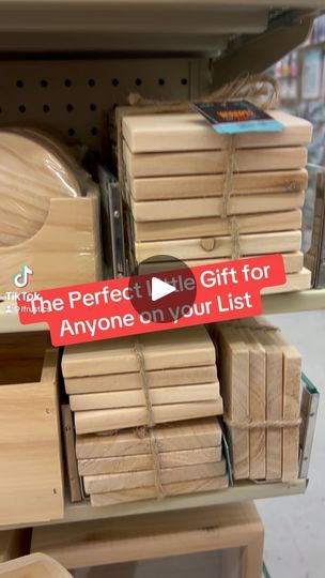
Q: I'd like the distance from the camera to the spot at 185,429.
A) 0.157 metres B) 0.075 metres C) 0.697 metres D) 0.331 metres
A: C
Q: Between the spot at 95,417 and the wooden board seen at 203,134, what's the distance?
A) 0.246 metres B) 1.037 metres C) 0.119 metres D) 0.505 metres
A: A
Q: Say the depth of the wooden board seen at 203,134.
A) 0.324 metres B) 0.618 metres
A: B
Q: What depth would a depth sensor at the camera report for the spot at 95,417?
A) 0.363 metres B) 0.678 metres
A: B
Q: Has the spot at 61,313 got more than 0.8 metres of space between it and the camera?
A) Yes B) No
A: B
Q: Where along the depth axis is the spot at 268,189, counting from the camera?
A) 0.420 metres B) 0.183 metres C) 0.637 metres D) 0.277 metres
A: C
Q: Estimate the distance that separates the spot at 185,429 and the spot at 61,313.
A) 0.151 metres B) 0.324 metres C) 0.694 metres D) 1.486 metres
A: A
